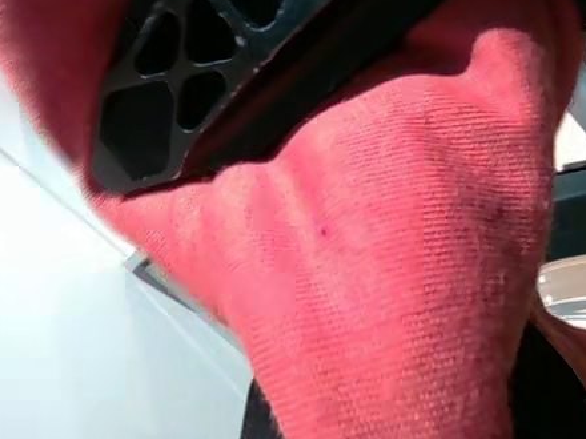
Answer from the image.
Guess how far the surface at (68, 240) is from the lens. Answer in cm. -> around 165.4 centimetres
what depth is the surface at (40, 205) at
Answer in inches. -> around 64.7 inches
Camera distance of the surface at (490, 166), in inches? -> around 2.5 inches
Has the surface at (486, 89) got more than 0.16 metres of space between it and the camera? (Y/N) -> N
